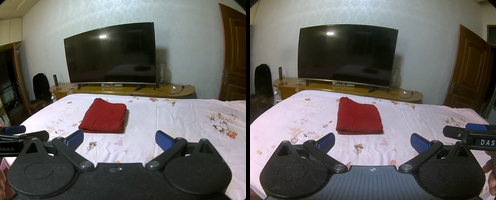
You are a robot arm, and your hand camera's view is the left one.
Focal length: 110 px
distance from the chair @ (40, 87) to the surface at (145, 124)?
approximately 2387mm
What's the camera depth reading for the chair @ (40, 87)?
approximately 1980mm
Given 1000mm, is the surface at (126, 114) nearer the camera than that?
yes
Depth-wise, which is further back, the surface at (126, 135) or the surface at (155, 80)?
the surface at (155, 80)
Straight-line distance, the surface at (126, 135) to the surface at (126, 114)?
approximately 176mm
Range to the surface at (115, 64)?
approximately 1229mm
